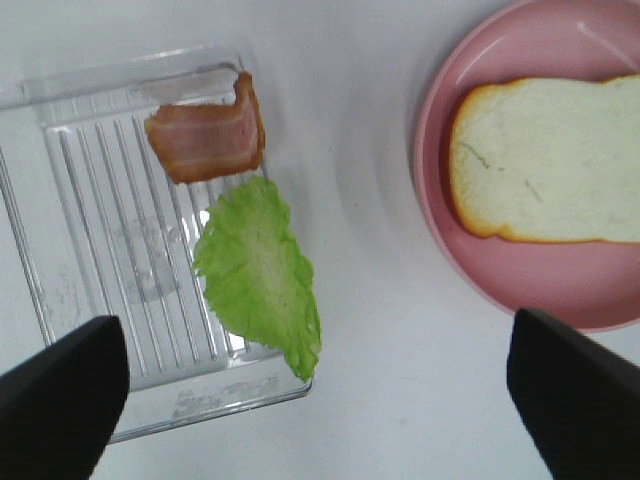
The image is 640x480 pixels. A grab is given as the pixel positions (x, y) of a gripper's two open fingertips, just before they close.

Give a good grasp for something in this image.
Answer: [[190, 323], [333, 277]]

